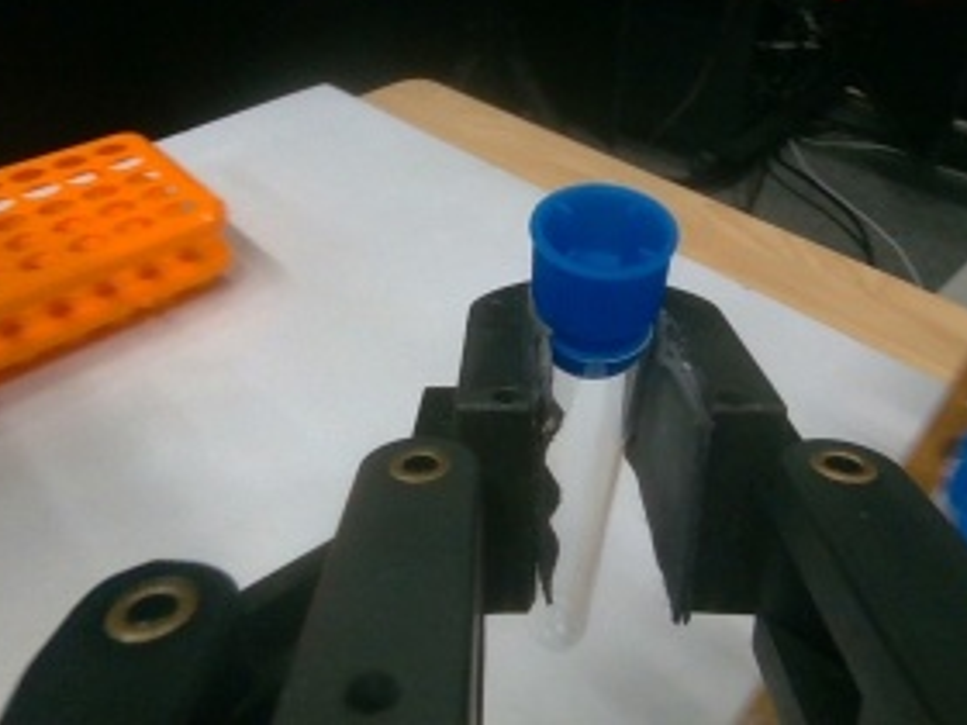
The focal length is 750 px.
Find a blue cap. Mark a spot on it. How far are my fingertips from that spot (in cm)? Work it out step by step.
Where the fingertips would meet: pixel (572, 353), depth ~ 11.2 cm
Blue cap: pixel (602, 233), depth ~ 8.1 cm
Ahead = object depth - fingertip depth = 8.1 - 11.2 = -3.1 cm
Right of the fingertips ~ 0.1 cm
Down from the fingertips ~ -1.5 cm
Distance = sqrt(ahead**2 + right**2 + down**2) = sqrt((-3.1)**2 + 0.1**2 + (-1.5)**2) = 3.4 cm
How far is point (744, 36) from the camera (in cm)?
149.9
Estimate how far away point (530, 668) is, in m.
0.24
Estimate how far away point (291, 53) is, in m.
1.31
